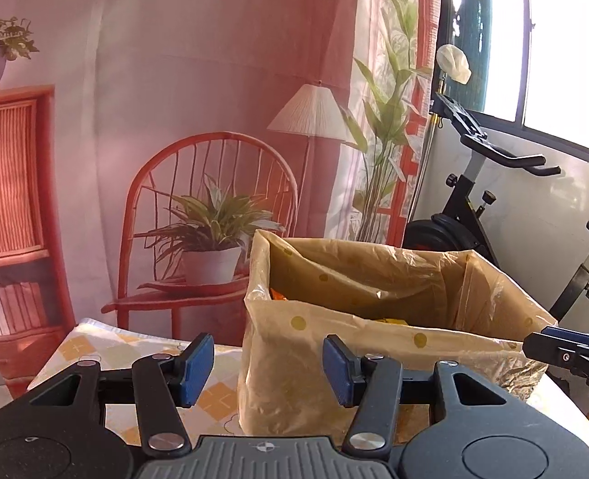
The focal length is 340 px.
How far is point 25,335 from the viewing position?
50.0 centimetres

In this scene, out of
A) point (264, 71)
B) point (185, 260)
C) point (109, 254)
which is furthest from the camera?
point (185, 260)

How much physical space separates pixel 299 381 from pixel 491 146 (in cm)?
128.9

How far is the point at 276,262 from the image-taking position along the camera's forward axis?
41.0cm

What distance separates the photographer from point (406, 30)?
2.772 feet

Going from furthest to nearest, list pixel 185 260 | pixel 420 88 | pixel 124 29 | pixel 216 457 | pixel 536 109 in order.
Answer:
pixel 536 109 > pixel 420 88 > pixel 185 260 > pixel 124 29 > pixel 216 457

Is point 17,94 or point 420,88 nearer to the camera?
point 17,94

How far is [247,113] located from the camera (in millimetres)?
659

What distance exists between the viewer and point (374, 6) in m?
0.744

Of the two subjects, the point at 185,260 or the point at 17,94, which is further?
the point at 185,260

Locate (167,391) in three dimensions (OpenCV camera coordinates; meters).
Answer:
(-0.032, 0.038, 0.076)

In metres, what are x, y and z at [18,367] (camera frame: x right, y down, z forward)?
(-0.572, 0.261, 0.499)

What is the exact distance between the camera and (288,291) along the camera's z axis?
1.367ft

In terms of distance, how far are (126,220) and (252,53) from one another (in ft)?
1.361

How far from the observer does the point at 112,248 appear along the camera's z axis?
1.932ft

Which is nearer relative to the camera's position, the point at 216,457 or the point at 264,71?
the point at 216,457

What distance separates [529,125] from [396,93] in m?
0.913

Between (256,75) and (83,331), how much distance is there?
23.14 inches

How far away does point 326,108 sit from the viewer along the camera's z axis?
770 mm

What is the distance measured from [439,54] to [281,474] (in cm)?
185.8

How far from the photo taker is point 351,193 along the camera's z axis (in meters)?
0.941

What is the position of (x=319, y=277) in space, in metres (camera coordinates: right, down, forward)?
(0.030, 0.045, 0.413)

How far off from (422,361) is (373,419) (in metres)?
0.187
